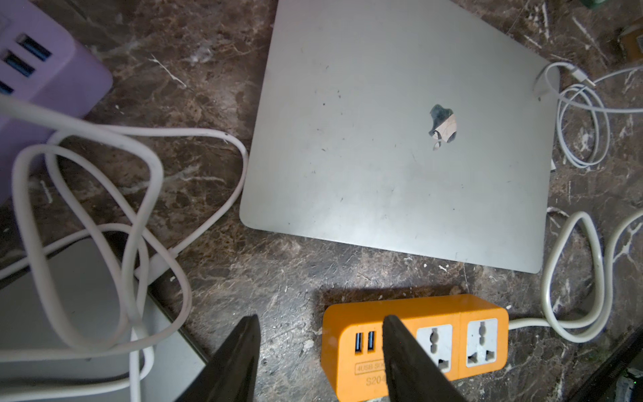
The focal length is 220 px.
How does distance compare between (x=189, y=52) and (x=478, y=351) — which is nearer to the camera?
(x=189, y=52)

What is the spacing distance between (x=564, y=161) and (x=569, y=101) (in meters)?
0.07

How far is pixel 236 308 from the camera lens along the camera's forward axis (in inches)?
6.10

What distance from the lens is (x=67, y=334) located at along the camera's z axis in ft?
0.28

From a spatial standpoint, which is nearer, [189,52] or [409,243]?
[189,52]

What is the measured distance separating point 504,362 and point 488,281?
6.6 centimetres

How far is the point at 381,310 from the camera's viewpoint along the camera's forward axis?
170 millimetres

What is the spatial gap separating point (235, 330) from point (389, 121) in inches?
6.49

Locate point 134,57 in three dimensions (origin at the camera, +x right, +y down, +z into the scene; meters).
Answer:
(-0.114, -0.083, 0.139)

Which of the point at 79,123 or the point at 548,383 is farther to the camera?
the point at 548,383

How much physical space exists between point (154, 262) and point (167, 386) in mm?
68

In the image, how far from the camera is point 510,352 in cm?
23.7

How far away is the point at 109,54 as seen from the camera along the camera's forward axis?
0.14 m

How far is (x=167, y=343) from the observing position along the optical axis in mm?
131

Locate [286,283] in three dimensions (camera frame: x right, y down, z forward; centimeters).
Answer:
(-2.3, 5.7, 16.5)

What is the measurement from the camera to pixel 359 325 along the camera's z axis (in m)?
0.15

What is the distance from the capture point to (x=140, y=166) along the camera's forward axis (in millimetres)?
139

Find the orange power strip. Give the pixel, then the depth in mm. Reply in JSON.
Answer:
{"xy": [435, 306], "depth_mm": 183}
